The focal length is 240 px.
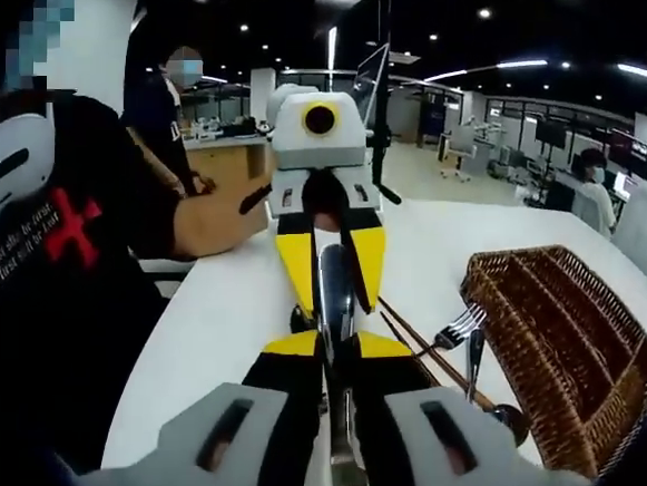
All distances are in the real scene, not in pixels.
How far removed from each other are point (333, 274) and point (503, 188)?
456.4 cm

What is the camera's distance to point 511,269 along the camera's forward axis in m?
0.25

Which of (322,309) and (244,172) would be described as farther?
(244,172)

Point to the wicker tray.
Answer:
(574, 351)

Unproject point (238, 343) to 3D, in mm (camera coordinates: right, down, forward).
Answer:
(-85, 102, 211)

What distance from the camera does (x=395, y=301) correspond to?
0.27 metres

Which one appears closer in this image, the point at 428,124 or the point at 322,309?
the point at 322,309

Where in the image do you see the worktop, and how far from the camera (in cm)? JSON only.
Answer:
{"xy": [221, 312], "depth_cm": 24.5}

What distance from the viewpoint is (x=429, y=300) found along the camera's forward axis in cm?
26.7

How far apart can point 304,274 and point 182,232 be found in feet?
0.92

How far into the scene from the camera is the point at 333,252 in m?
0.14

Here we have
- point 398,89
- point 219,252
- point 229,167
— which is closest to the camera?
point 219,252

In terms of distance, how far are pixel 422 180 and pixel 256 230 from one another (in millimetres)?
3427

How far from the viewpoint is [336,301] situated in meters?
0.12

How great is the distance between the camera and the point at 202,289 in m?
0.27

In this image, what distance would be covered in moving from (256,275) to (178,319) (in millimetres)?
120

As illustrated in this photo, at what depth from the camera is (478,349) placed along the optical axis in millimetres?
183

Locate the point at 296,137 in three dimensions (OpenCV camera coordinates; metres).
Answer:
(-0.022, -0.082, 0.171)

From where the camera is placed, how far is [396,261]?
1.104ft
